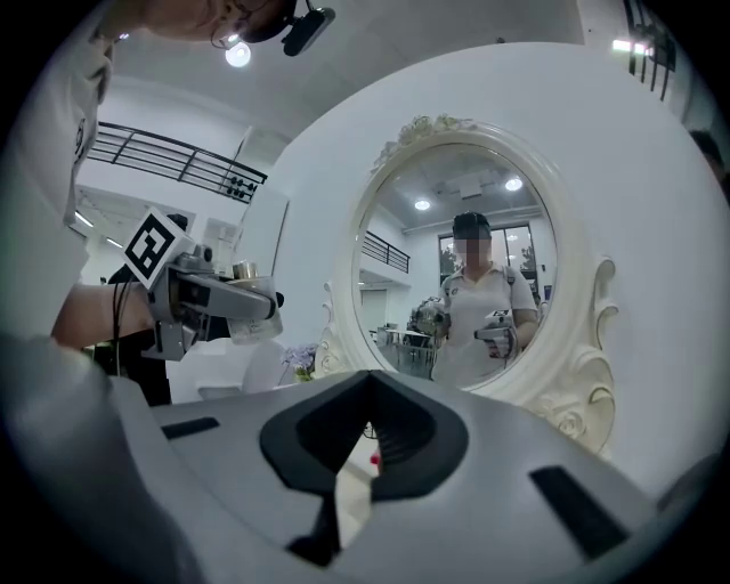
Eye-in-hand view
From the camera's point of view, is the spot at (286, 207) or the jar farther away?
spot at (286, 207)

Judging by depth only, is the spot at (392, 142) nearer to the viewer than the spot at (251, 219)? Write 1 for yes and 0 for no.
1

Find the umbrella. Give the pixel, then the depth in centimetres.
no umbrella in this image

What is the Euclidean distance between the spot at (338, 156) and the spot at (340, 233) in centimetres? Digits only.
52.4

